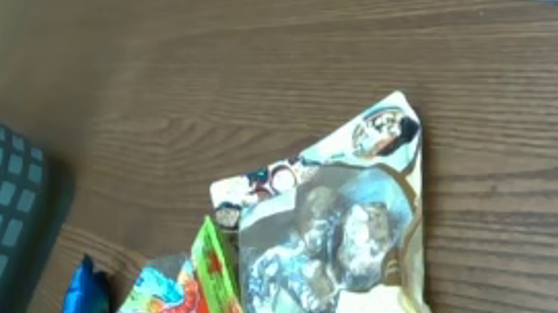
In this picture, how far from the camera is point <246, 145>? 53 centimeters
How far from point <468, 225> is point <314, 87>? 17 centimeters
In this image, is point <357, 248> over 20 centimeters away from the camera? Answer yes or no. Yes
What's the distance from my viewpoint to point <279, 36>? 55 centimeters
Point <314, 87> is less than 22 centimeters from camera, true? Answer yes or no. No
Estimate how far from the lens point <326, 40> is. 51 centimeters
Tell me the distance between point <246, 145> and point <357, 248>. 18 centimeters
